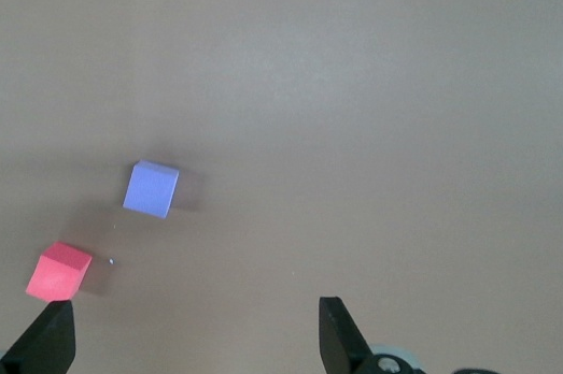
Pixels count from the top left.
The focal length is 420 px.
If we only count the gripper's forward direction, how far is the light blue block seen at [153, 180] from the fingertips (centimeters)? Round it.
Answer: 41 cm.
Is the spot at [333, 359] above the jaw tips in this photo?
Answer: No.
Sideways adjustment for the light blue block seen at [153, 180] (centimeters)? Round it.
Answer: 8 cm left.
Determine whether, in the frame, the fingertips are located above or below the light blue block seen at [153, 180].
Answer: Below.
